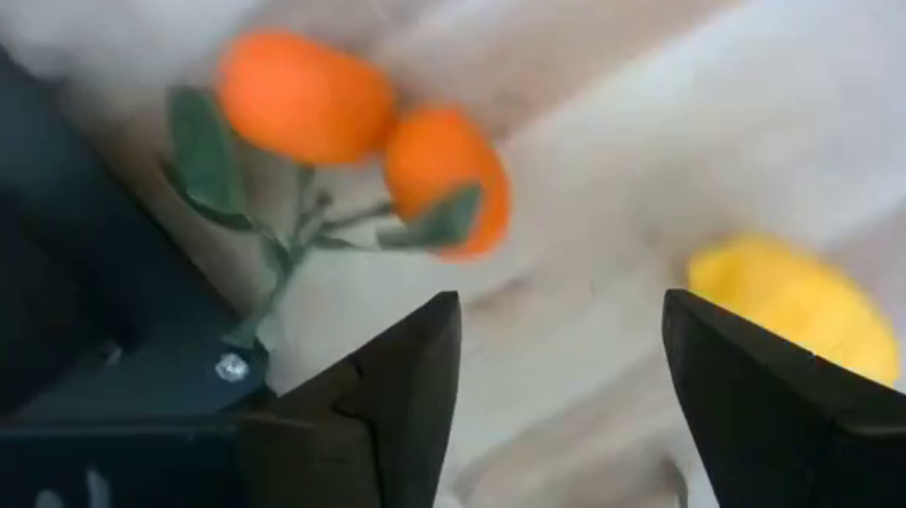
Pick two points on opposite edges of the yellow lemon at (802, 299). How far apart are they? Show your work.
True size: about 6.3 cm
Edge pixels: (703, 250), (900, 347)
Apparent size = sqrt((900 - 703)^2 + (347 - 250)^2) = 220 px
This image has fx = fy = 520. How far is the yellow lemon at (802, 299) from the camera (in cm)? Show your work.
Depth = focal length * true size / apparent size = 520 * 6.3 / 220 = 14.9 cm
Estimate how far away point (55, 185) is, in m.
0.14
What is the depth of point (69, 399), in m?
0.16
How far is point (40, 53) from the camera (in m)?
0.16
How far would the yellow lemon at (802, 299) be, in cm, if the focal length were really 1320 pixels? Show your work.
Depth = focal length * true size / apparent size = 1320 * 6.3 / 220 = 37.8 cm
